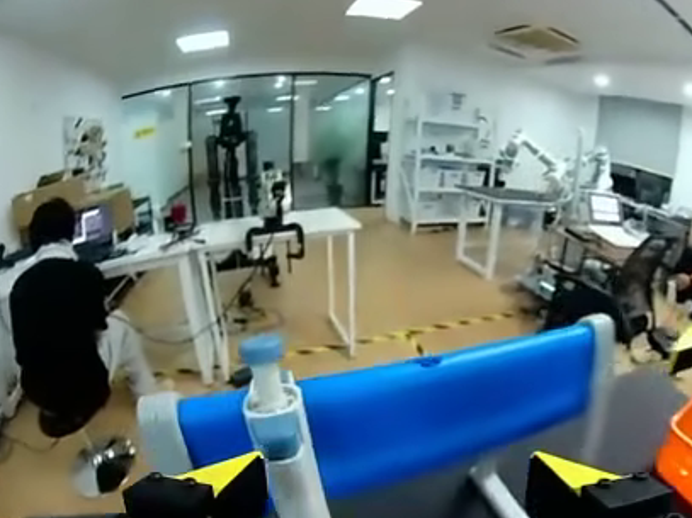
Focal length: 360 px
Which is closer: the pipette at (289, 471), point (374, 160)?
The pipette at (289, 471).

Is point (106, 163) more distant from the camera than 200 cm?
Yes.

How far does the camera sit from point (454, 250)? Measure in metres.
About 3.796 m.

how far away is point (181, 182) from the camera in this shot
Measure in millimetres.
About 5162 mm.

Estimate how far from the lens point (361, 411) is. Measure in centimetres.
About 16.6 cm.

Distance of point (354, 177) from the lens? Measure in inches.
About 230.1 in.

